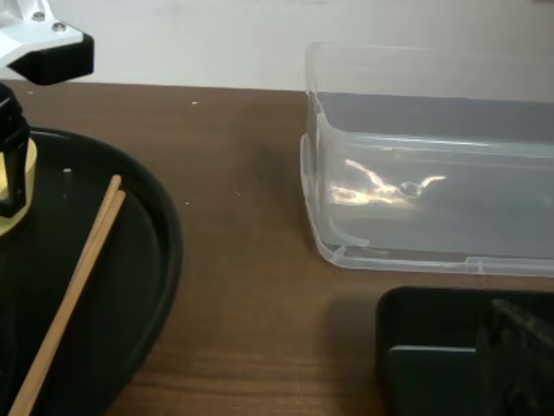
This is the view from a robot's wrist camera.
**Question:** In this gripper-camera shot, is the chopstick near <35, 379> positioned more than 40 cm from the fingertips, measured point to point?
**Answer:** no

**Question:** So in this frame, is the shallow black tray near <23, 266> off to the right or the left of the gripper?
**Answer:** left

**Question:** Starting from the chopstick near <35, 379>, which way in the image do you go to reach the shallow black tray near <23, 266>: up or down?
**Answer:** up

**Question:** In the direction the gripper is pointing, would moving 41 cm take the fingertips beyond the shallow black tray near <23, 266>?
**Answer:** yes

